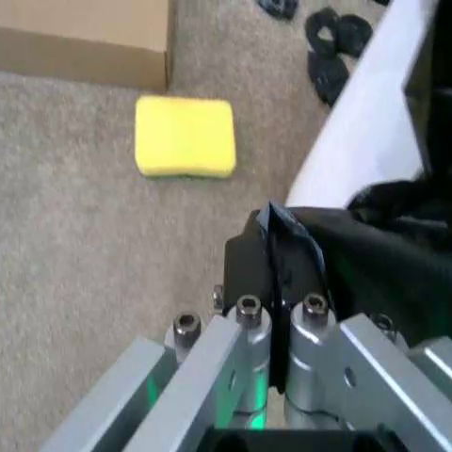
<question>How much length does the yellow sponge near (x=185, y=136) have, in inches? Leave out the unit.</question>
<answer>4.5</answer>
